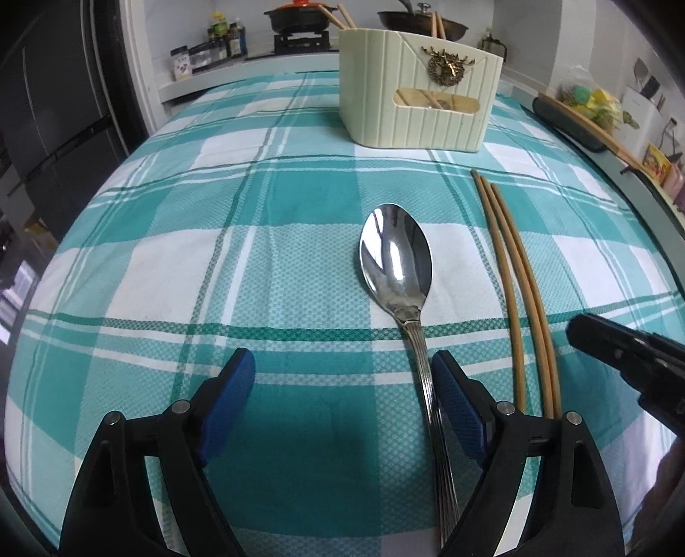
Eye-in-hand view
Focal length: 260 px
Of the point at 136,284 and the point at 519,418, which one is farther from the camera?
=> the point at 136,284
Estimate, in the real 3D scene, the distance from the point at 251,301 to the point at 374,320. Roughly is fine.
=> 7 cm
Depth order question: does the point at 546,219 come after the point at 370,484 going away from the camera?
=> yes
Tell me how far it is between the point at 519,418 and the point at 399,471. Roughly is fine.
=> 5 cm
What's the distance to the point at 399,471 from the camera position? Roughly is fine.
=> 9 cm
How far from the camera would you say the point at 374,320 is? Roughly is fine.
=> 13 cm
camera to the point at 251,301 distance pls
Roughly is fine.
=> 13 cm
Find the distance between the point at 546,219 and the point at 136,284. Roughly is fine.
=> 34 cm
